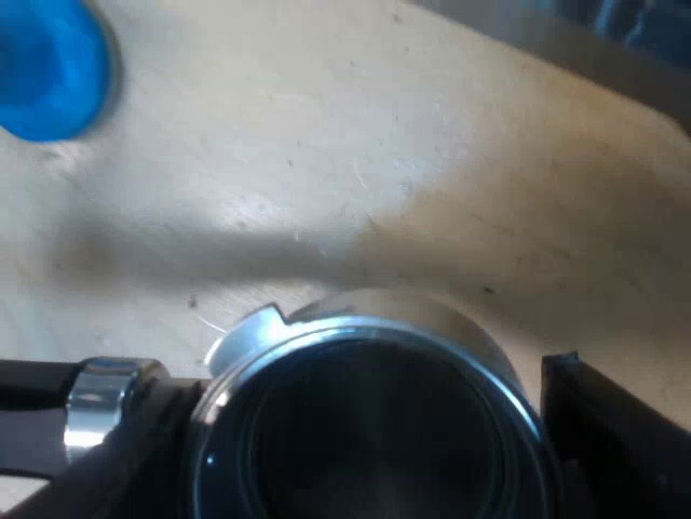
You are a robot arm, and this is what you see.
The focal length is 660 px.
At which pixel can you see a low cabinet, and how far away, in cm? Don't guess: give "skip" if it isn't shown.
skip
